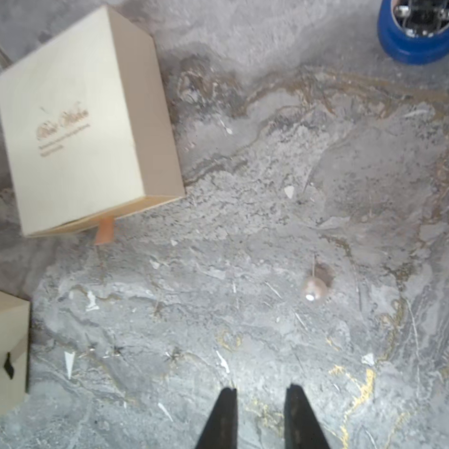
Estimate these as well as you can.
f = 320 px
Q: Relative to the large closed beige box at column 87, row 123, tell me if the small beige drawer-style jewelry box at column 3, row 333 is right or left in the image.
A: left
Q: Getting the blue stapler to the large closed beige box at column 87, row 123 means moving it which way on screen, right or left?
A: left
Q: To bring the small beige drawer-style jewelry box at column 3, row 333 over to the blue stapler, does the robot need to move it down or up in the image?
A: up
Q: Is the large closed beige box at column 87, row 123 too wide for the jaws at an opening of 23 cm?
A: No.
Q: Looking from the small beige drawer-style jewelry box at column 3, row 333 in the image, is the large closed beige box at column 87, row 123 up or down?
A: up
Q: To reach where the blue stapler sits, must the small beige drawer-style jewelry box at column 3, row 333 move closer to the camera or farther from the camera?
A: closer
